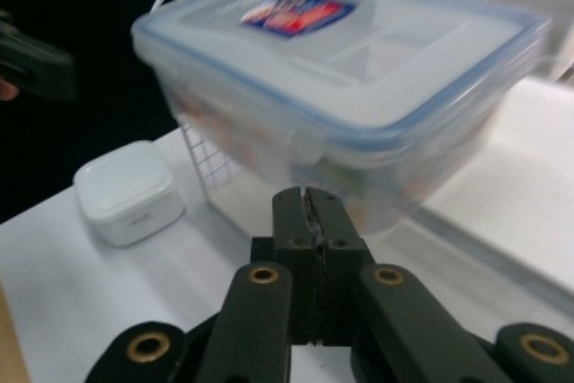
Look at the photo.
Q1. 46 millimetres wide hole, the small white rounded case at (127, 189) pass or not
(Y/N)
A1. N

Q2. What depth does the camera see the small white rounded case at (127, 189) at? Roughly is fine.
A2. around 431 millimetres

